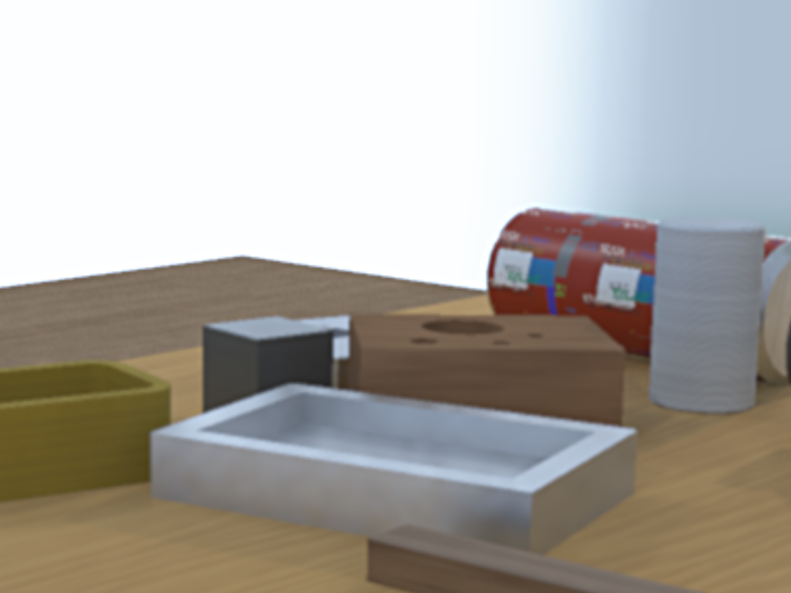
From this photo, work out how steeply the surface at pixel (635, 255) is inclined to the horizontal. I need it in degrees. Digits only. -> 52
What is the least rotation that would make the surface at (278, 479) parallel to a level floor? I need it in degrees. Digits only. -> 90
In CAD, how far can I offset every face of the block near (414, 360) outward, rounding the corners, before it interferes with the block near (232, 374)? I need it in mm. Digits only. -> 6
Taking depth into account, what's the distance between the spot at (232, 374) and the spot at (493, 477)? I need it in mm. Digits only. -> 144
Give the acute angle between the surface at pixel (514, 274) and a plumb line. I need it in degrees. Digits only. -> 6
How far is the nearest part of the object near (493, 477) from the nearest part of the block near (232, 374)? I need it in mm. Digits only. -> 13
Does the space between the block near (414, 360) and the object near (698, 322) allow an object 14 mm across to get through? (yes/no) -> Yes
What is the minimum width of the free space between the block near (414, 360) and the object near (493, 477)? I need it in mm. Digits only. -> 5
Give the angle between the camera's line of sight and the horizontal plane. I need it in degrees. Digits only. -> 9
